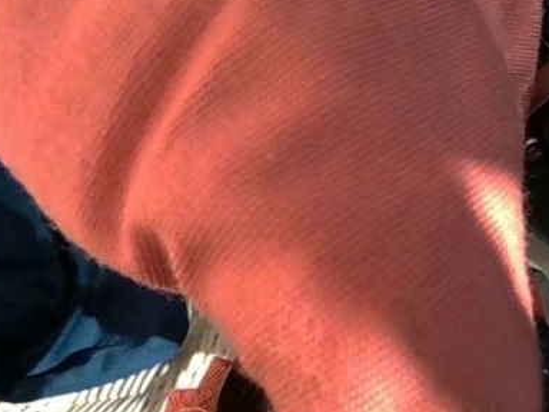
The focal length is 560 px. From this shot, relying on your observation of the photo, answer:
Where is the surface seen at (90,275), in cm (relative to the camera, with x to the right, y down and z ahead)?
(-8.3, 3.1, 26.3)

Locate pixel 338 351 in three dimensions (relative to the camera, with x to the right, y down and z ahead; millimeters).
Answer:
(7, 16, 61)

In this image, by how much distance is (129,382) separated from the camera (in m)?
0.271

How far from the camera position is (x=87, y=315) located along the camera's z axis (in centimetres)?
25.4

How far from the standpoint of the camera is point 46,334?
245 mm

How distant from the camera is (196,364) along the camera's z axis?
27.2 cm

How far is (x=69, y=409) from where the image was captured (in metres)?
0.259

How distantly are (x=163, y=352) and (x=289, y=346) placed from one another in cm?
21.8

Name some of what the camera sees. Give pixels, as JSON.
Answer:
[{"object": "cloth", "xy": [298, 139]}]

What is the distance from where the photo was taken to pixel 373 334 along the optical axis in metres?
0.061

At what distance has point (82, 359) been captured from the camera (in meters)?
0.252

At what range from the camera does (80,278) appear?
0.255 m
